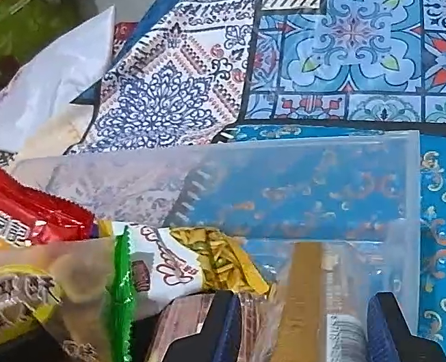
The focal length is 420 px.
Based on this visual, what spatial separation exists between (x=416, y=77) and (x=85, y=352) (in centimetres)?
32.7

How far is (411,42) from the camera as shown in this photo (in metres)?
0.341

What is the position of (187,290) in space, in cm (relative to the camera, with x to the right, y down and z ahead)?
(-1.7, 4.8, 18.3)

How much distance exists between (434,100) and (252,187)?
0.583 feet

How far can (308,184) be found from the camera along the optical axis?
264mm

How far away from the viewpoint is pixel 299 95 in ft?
1.236

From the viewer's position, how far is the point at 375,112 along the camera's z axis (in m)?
0.340

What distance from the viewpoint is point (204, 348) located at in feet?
0.303

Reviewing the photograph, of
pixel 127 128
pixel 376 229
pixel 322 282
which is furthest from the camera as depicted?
pixel 127 128

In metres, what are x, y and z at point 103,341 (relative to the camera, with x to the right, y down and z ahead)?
(-0.049, 0.061, 0.153)

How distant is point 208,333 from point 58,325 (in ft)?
0.244

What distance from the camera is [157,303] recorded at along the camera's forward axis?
17.9 centimetres

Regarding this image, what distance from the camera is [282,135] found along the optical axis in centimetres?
35.2

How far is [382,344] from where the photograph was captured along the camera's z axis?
0.094m

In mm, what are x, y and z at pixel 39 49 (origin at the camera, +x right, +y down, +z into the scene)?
(-694, -485, 1422)

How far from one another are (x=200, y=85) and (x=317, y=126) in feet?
0.431

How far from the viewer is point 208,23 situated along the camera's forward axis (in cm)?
43.0

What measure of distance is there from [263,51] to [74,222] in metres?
0.269

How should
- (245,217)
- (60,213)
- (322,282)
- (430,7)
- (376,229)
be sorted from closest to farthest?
(322,282) < (60,213) < (376,229) < (245,217) < (430,7)

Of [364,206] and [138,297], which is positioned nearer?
[138,297]

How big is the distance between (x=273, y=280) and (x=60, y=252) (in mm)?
107

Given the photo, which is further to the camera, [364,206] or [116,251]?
[364,206]

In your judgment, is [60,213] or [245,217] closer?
[60,213]
